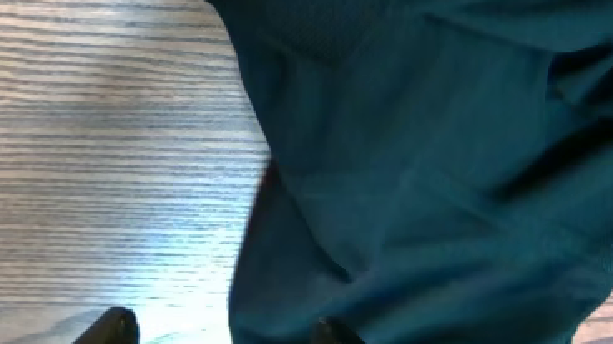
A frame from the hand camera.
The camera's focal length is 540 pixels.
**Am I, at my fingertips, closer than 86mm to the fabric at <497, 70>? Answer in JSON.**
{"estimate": false}

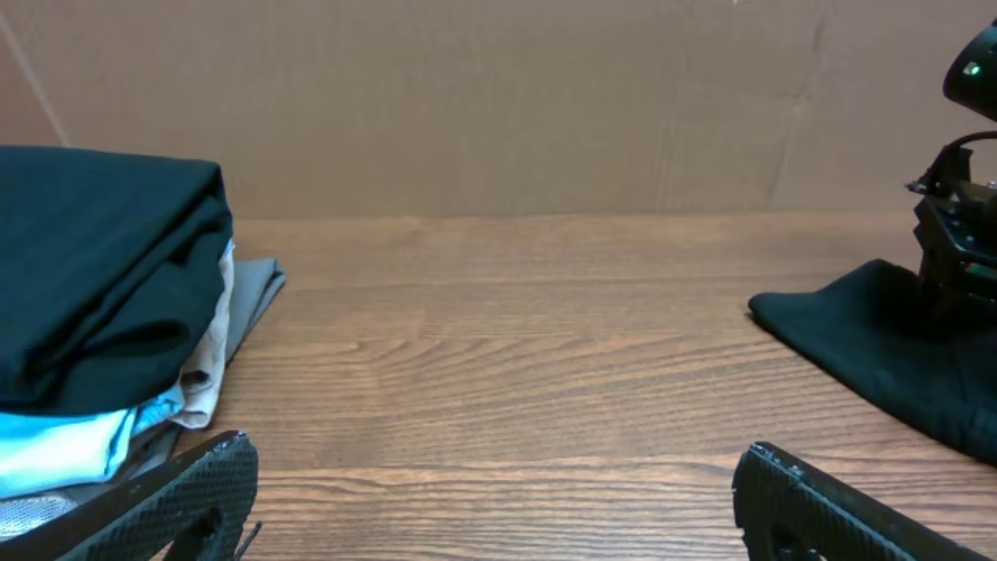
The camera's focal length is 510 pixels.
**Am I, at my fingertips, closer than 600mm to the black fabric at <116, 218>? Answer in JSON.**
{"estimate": true}

